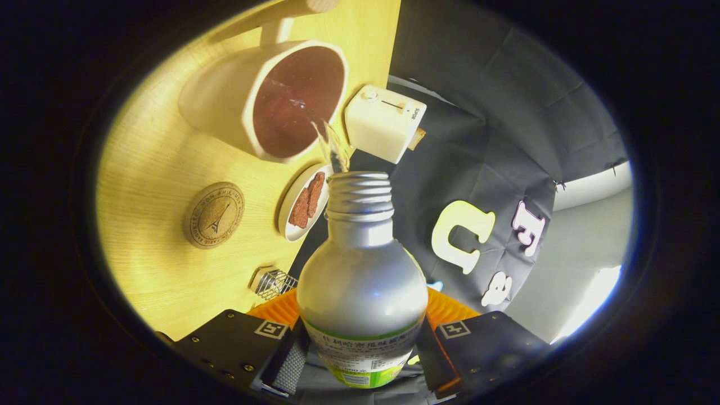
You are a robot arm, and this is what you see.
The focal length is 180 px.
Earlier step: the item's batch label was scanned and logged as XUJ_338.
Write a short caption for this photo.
A robot gripper pours from a silver bottle into a container on a wooden table.
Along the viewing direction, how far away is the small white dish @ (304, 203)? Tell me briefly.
Roughly 38.3 centimeters from the viewpoint.
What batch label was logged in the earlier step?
The batch label was logged as XUJ_338.
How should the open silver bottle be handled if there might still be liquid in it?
Tilt it slowly and grip gently.
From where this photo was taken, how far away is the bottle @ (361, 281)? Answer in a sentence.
The camera is 7.0 centimeters from the bottle @ (361, 281).
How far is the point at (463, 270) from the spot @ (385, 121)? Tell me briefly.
Estimated: 75.6 centimeters.
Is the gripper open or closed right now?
The gripper is closed around an object.
